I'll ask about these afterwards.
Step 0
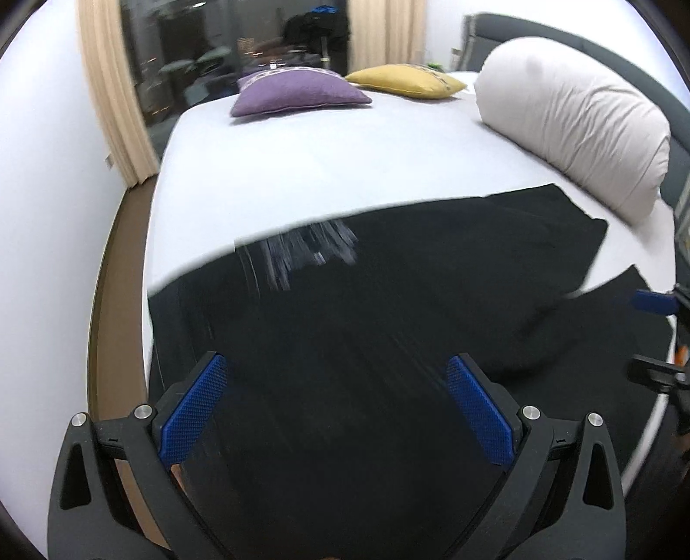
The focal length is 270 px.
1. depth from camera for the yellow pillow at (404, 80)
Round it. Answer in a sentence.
The yellow pillow at (404, 80) has a depth from the camera of 75 cm.
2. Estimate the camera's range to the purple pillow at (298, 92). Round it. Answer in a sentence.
Looking through the camera, the purple pillow at (298, 92) is about 62 cm away.
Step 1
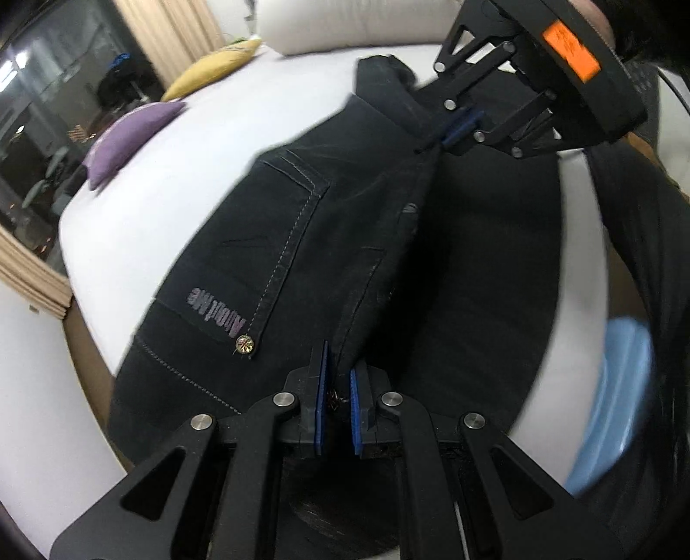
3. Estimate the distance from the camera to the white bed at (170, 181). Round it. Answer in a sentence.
The scene depth at the white bed at (170, 181) is 41 cm.
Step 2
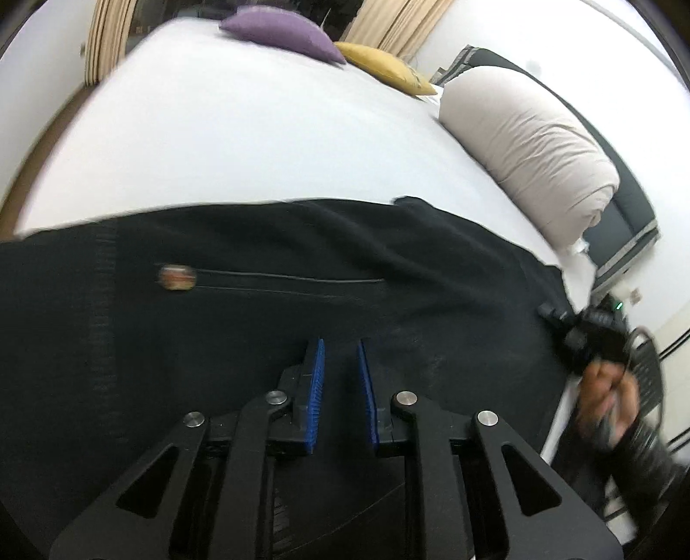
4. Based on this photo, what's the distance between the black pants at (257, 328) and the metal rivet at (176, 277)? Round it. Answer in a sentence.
Measured point to point, the black pants at (257, 328) and the metal rivet at (176, 277) are 4 cm apart.
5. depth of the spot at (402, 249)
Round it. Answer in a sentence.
The range from the camera to the spot at (402, 249) is 18 cm.
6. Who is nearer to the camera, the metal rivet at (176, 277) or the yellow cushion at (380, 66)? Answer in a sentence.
From the camera's viewpoint, the closer of the metal rivet at (176, 277) and the yellow cushion at (380, 66) is the metal rivet.
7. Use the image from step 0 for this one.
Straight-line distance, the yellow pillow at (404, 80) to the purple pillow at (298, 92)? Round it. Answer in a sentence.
The vector from the yellow pillow at (404, 80) to the purple pillow at (298, 92) has a length of 41 cm.
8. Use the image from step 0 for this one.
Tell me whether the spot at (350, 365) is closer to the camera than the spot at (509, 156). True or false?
True
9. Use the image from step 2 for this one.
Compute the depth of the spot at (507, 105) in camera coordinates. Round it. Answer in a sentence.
Seen from the camera, the spot at (507, 105) lies at a depth of 57 cm.
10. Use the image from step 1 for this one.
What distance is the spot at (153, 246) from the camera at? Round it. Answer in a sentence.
Relative to the camera, the spot at (153, 246) sits at a depth of 33 cm.
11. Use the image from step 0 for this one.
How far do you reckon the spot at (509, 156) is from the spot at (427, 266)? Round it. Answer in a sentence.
The Euclidean distance from the spot at (509, 156) to the spot at (427, 266) measures 53 cm.
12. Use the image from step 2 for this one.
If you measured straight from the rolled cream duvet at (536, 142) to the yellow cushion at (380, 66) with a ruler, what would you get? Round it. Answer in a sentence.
The straight-line distance between the rolled cream duvet at (536, 142) and the yellow cushion at (380, 66) is 77 cm.
